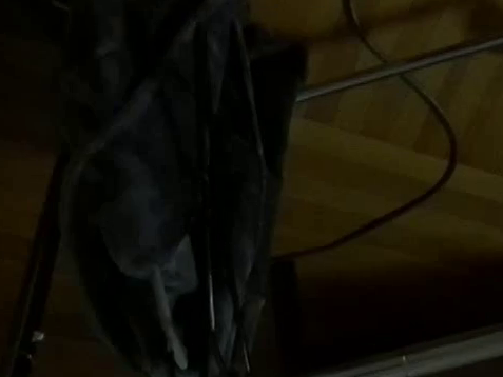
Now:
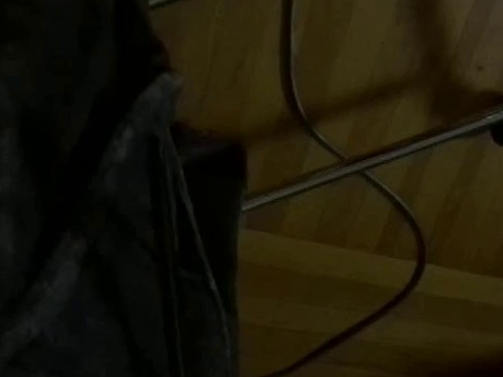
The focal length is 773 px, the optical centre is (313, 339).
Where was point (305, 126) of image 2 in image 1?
[358, 34]
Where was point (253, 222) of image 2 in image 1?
[310, 113]
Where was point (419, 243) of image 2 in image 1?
[451, 145]
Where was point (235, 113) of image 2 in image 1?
[301, 19]
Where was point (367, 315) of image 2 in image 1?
[403, 204]
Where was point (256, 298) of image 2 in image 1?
[309, 180]
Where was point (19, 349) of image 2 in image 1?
[116, 135]
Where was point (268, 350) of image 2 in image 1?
[316, 225]
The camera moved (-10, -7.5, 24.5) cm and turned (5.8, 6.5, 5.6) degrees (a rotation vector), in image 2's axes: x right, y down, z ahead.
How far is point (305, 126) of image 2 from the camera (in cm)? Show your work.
Match in image 1: (358, 34)
Lens distortion: small
Corrected for the turn = (358, 34) rotated by (-5.8, -6.5, -5.6) degrees = (245, 122)
Parallax in x = 245 - 305 = -60 px
Pixels from centre = 245 - 313 = -68 px
Depth = (focal length × move right - pixels from centre × move ahead) / parallax = (773 × (-10) - (-68) × 24.5) / (-60) = (-7730 - (-1666)) / (-60) = -6064 / (-60) = 101.1 cm
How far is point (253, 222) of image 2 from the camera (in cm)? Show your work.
Match in image 1: (310, 113)
Lens distortion: small
Corrected for the turn = (310, 113) rotated by (-5.8, -6.5, -5.6) degrees = (205, 200)
Parallax in x = 205 - 253 = -48 px
Pixels from centre = 205 - 313 = -108 px
Depth = (focal length × move right - pixels from centre × move ahead) / parallax = (773 × (-10) - (-108) × 24.5) / (-48) = (-7730 - (-2646)) / (-48) = -5084 / (-48) = 105.9 cm
